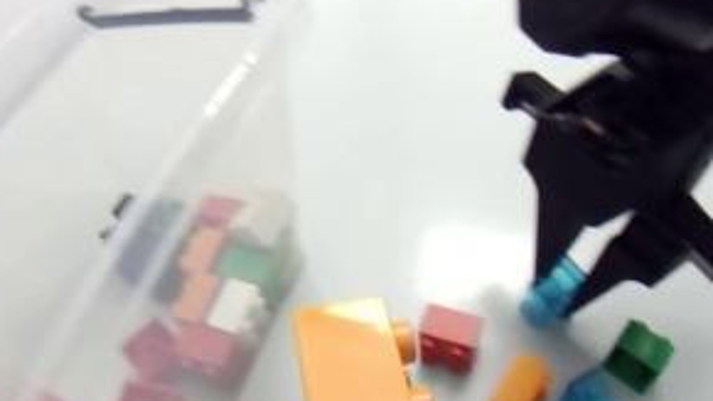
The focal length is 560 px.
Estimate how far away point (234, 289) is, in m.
0.264
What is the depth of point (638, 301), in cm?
31.9
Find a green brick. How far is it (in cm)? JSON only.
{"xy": [640, 353], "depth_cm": 26.7}
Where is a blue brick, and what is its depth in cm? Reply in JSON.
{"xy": [549, 298], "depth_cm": 29.9}
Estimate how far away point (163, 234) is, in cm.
16.5
